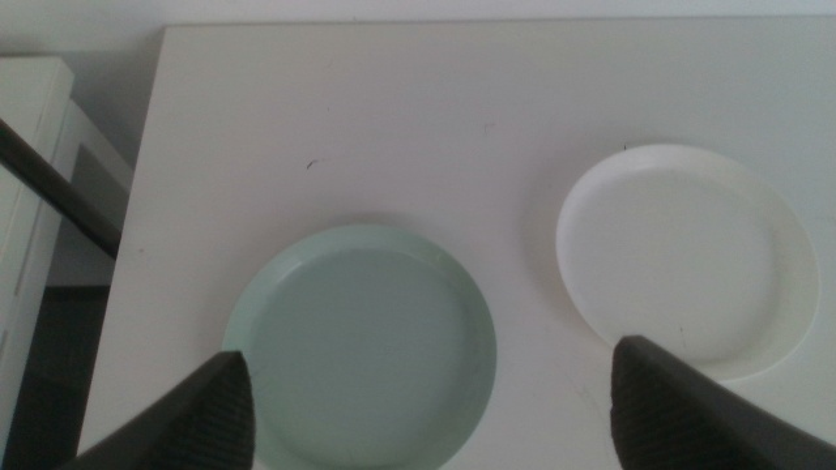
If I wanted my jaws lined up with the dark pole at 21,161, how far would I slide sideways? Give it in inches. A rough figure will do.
Probably 9 in to the left.
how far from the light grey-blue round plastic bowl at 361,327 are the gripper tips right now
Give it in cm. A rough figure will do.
It's 31 cm.
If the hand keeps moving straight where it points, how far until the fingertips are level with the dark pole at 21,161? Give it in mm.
251 mm more.
